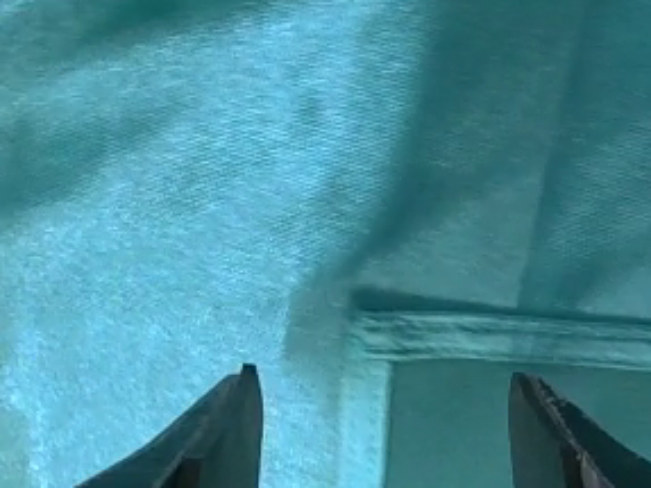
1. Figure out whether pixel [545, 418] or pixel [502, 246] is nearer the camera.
Pixel [545, 418].
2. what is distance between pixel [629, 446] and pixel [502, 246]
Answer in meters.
0.046 metres.
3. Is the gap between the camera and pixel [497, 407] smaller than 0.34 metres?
Yes.
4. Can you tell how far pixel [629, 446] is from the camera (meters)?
0.157 metres.
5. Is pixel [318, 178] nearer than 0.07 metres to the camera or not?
No.
